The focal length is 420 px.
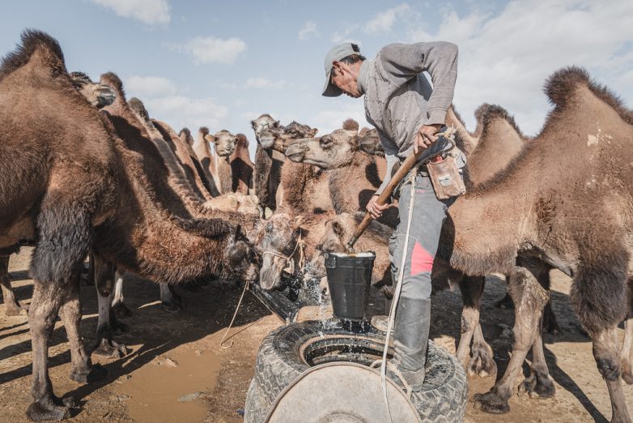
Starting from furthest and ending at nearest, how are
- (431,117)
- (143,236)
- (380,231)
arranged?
(380,231)
(143,236)
(431,117)

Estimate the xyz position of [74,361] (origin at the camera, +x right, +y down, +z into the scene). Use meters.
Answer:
(-2.41, 1.49, 4.21)

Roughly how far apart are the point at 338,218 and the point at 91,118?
305cm

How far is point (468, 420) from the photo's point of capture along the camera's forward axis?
13.5 ft

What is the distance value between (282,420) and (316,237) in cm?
423

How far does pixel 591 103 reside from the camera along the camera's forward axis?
4.61 m

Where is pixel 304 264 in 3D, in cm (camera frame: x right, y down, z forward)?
(-17, 75, 602)

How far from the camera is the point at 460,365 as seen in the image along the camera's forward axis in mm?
2877

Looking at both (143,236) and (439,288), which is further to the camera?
(439,288)

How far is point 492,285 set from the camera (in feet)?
31.0

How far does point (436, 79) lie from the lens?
274 cm

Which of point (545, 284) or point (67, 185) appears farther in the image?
point (545, 284)

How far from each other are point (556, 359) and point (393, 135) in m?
4.40

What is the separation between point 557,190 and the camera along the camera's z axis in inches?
168

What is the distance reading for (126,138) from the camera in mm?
6645

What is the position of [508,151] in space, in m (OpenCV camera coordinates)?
(2.97, -0.92, 6.54)

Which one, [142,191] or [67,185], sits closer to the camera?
[67,185]

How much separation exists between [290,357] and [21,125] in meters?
3.28

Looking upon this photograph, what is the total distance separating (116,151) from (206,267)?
5.39 ft

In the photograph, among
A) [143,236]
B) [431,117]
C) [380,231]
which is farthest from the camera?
[380,231]

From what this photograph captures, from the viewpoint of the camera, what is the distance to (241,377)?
15.4ft

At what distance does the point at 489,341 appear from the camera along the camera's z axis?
6.27 m

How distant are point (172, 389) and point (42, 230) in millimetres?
1967
